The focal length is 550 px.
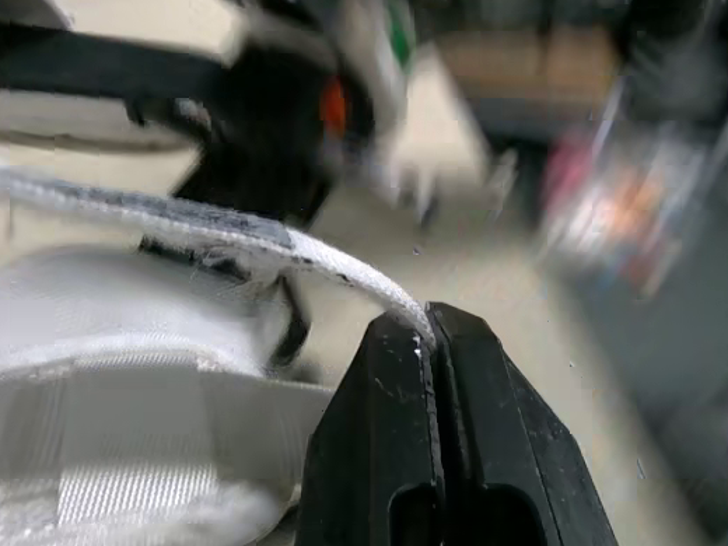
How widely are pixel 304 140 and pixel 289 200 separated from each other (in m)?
0.023

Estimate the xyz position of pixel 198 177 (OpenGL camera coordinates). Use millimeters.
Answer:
(-59, 34, -196)

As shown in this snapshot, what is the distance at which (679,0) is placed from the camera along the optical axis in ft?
0.807

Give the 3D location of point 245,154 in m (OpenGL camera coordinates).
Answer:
(-0.040, 0.040, -0.187)

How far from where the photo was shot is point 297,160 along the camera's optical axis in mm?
183

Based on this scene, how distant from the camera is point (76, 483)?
95 millimetres

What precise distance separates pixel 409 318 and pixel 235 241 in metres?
0.027

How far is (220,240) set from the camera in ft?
0.219

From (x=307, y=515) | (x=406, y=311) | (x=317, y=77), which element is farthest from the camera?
(x=317, y=77)

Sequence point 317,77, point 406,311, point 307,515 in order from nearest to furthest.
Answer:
point 307,515
point 406,311
point 317,77

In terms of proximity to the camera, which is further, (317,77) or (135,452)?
(317,77)

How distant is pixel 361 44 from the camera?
0.547ft

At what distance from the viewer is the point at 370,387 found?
68 mm

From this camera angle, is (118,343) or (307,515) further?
(118,343)

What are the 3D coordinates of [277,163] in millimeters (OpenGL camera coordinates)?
(-29, 37, -185)

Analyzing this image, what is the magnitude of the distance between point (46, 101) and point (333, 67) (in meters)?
0.193

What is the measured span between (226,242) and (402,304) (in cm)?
2.7

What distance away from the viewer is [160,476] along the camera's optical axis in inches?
3.90

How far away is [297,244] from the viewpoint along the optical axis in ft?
0.238

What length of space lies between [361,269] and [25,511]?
0.071m

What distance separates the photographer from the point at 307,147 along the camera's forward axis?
0.181m

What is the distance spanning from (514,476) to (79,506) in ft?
0.253

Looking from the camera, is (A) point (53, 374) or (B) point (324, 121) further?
(B) point (324, 121)
